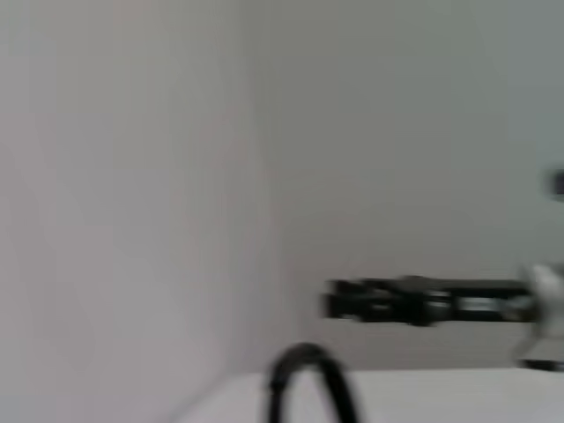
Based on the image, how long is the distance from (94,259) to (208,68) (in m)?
0.404

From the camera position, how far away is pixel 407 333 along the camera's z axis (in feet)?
3.023

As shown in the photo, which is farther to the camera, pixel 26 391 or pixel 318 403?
pixel 318 403

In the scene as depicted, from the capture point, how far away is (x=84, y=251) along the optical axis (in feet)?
1.885

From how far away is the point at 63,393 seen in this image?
52.6 centimetres

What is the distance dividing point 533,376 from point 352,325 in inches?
13.78

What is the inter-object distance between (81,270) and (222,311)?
0.922 feet

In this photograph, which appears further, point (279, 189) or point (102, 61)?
point (279, 189)

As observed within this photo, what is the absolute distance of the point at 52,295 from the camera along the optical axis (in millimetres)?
529

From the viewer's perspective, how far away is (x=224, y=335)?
2.627ft

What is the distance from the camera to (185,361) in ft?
2.325

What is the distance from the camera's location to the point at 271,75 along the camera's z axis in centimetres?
95.9

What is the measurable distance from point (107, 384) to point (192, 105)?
41.6 centimetres

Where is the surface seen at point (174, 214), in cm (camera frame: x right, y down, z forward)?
(-13.8, 0.1, 72.7)

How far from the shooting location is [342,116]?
93.4 centimetres

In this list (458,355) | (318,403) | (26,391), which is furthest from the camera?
(458,355)

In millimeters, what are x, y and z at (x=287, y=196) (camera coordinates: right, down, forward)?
(21, -32, 974)

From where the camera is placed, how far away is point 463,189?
0.892 meters

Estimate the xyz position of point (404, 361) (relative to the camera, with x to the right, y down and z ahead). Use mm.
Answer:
(221, 254, 926)

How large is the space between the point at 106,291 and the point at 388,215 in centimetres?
51.2

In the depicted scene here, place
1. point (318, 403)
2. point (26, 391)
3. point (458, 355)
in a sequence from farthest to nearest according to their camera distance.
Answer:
point (458, 355) → point (318, 403) → point (26, 391)

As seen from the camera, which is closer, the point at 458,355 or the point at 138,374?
the point at 138,374

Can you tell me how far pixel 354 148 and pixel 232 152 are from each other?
0.701 ft
